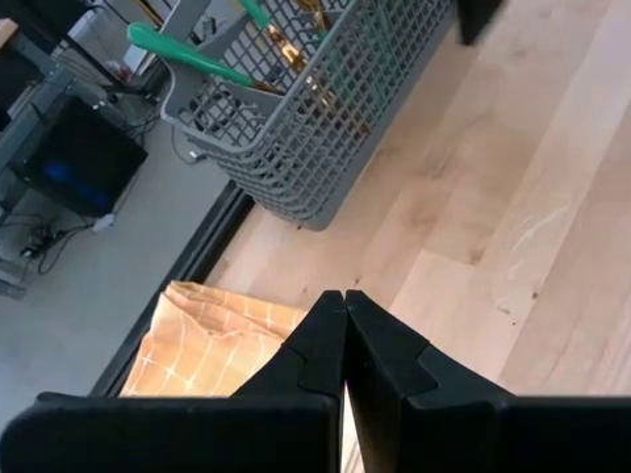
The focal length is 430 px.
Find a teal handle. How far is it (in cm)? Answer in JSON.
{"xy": [146, 38], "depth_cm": 32.1}
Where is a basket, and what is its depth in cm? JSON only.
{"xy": [292, 142], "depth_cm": 34.7}
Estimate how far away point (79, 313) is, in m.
1.989
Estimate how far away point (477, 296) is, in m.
0.314
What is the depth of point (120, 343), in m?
1.744
